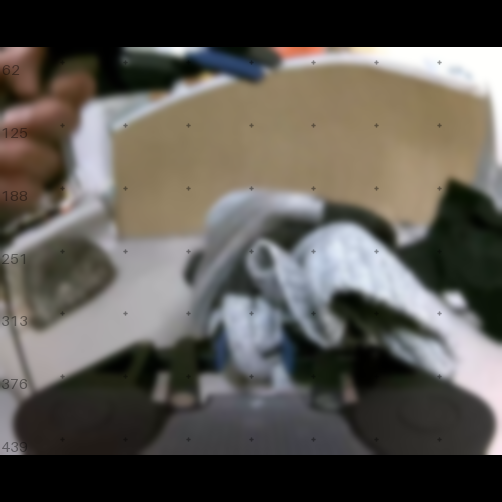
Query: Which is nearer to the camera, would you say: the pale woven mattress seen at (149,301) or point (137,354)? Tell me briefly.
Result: Point (137,354).
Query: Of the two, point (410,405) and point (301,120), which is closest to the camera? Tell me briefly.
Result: Point (410,405) is the nearer one.
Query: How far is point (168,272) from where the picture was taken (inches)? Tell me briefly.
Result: Depth: 19.3 inches.
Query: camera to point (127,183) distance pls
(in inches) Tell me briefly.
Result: Somewhere near 29.0 inches.
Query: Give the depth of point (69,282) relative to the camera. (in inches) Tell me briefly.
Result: 16.1 inches.
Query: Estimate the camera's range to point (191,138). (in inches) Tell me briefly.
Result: About 23.8 inches from the camera.
